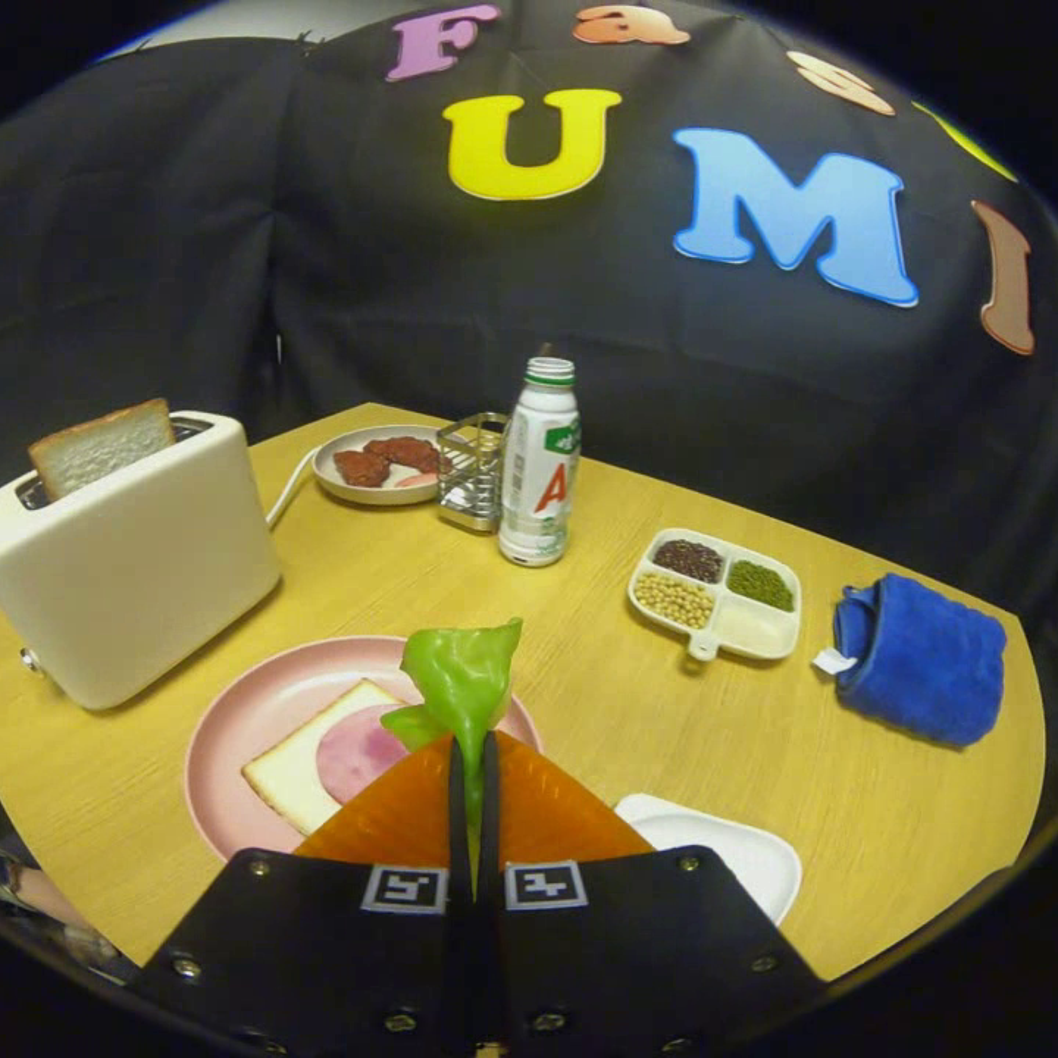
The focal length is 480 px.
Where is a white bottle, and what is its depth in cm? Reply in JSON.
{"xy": [545, 420], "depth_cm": 36.0}
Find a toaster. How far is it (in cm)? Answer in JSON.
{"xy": [121, 567], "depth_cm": 24.8}
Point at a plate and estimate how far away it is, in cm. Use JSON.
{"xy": [310, 673], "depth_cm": 31.4}
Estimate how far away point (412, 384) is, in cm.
89.0
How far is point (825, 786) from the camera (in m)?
0.226
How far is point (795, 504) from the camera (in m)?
0.607
